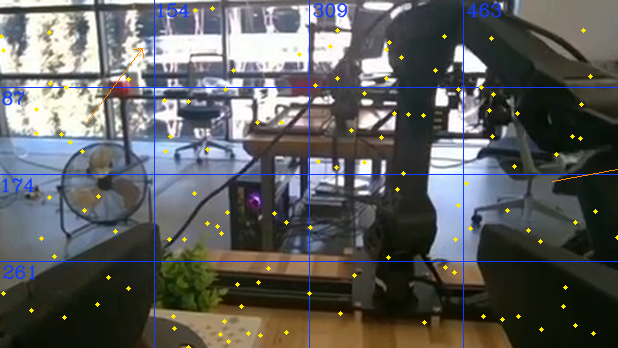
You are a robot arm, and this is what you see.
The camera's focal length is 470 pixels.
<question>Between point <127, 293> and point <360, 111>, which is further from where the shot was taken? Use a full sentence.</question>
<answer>Of the two, point <360, 111> and point <127, 293>, the farther is point <360, 111>.</answer>
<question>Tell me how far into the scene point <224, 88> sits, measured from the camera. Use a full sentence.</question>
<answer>The range from the camera to point <224, 88> is 4.55 m.</answer>
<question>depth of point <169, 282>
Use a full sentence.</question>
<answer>Looking through the camera, point <169, 282> is about 0.53 m away.</answer>
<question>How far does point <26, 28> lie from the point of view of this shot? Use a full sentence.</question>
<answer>Looking through the camera, point <26, 28> is about 4.64 m away.</answer>
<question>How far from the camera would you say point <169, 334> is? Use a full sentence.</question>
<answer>Point <169, 334> lies at roughly 0.27 m from the camera.</answer>
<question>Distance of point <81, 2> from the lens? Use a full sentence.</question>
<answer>Point <81, 2> lies at roughly 4.55 m from the camera.</answer>
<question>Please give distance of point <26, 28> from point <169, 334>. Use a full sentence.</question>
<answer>The vector from point <26, 28> to point <169, 334> has a length of 5.46 m.</answer>
